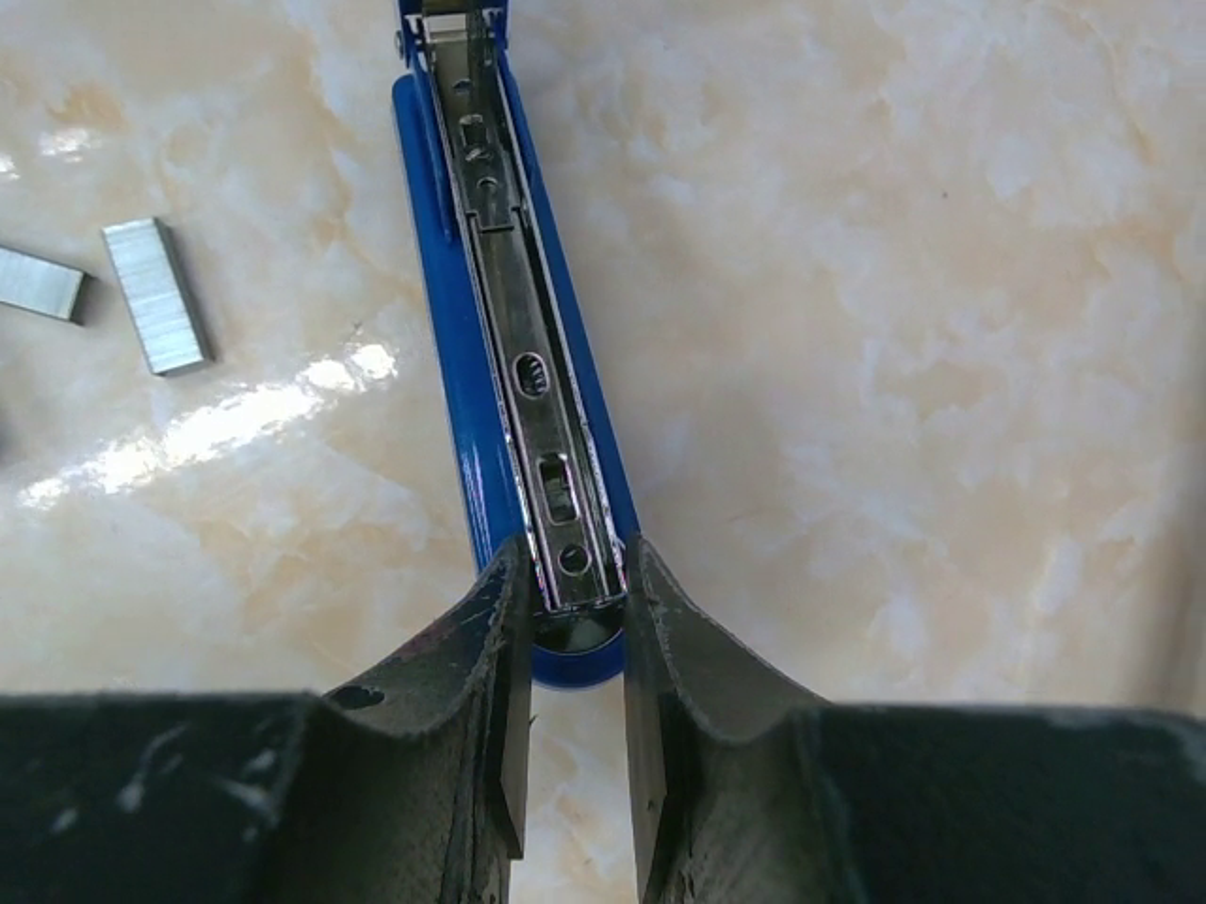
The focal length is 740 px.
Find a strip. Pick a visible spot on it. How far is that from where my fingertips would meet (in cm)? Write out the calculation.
Where the fingertips would meet: pixel (584, 558), depth ≈ 14.9 cm
Strip: pixel (157, 300), depth ≈ 17.2 cm
Ahead = object depth − fingertip depth = 17.2 − 14.9 = 2.3 cm
Right of the fingertips ≈ -10.1 cm
Down from the fingertips ≈ -5.7 cm
Straight-line distance = √(ahead² + right² + down²) = √(2.3² + (-10.1)² + (-5.7)²) = 11.8 cm
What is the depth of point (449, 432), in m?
0.193
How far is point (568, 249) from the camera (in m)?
0.199
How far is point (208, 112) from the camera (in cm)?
18.0
